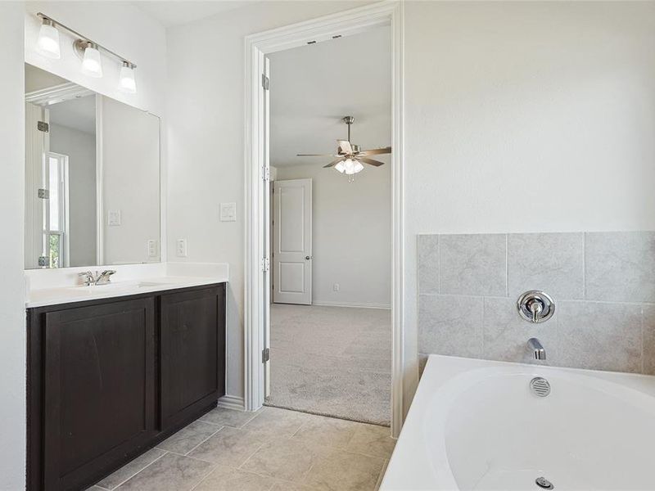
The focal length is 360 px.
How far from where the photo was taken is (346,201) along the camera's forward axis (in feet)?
20.4

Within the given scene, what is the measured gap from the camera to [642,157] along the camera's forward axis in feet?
5.02

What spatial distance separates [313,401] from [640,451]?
1.69 metres

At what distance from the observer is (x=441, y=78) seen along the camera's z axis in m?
1.82

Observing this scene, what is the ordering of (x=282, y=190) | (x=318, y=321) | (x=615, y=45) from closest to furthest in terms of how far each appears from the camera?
1. (x=615, y=45)
2. (x=318, y=321)
3. (x=282, y=190)

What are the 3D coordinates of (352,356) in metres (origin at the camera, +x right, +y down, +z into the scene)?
(0.24, 1.06, 3.45)

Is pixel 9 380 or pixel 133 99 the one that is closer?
pixel 9 380

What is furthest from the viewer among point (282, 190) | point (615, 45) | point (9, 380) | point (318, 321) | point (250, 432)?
point (282, 190)

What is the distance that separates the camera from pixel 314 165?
638cm

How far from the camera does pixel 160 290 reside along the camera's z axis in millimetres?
1903

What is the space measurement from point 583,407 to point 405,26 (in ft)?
6.35

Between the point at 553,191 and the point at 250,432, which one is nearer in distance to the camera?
the point at 553,191

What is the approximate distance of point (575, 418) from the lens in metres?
1.42

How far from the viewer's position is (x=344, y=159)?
4.05 meters

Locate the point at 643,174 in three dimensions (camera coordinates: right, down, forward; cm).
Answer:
(134, -30, 153)

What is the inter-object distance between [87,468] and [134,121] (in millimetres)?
1923

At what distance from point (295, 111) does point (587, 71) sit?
117 inches

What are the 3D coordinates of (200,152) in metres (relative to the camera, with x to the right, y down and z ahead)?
(-0.85, -0.62, 2.43)

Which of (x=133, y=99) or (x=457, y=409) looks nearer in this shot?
(x=457, y=409)

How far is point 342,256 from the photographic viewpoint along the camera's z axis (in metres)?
6.26

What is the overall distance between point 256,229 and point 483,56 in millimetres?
1553

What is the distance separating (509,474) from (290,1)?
2.65 m

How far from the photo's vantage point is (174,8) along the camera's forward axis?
2.32 m
